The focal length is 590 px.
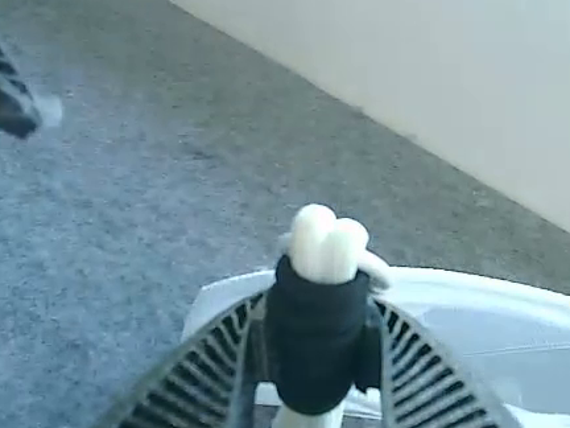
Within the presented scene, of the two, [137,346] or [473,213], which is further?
[473,213]

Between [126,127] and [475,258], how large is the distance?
0.299 m

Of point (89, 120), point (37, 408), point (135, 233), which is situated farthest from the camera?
point (89, 120)

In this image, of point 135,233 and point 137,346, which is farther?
point 135,233

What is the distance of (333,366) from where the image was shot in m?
0.118

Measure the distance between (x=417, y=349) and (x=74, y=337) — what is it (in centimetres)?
27.4

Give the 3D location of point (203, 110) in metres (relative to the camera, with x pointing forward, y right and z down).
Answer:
(0.540, -0.072, -0.093)

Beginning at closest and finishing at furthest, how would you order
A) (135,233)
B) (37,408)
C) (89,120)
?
(37,408) → (135,233) → (89,120)

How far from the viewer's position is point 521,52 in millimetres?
493

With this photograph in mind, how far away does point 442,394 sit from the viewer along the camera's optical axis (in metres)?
0.095

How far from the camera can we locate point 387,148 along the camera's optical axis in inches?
22.12

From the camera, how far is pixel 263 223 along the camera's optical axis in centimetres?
44.0

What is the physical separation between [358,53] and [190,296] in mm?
330

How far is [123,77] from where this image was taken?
1.809ft

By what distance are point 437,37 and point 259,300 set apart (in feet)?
1.542

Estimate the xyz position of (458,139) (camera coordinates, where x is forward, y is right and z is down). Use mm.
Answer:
(564, 169, -73)

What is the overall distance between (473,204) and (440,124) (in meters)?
0.095

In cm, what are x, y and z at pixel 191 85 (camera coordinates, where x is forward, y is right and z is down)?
(56.8, -8.7, -12.1)

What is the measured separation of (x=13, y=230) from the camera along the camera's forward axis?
387 millimetres

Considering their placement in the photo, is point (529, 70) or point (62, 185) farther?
point (529, 70)

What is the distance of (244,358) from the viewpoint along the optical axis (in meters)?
0.108

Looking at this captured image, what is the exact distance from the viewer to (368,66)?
591 millimetres

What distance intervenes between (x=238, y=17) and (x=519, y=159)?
0.344 meters
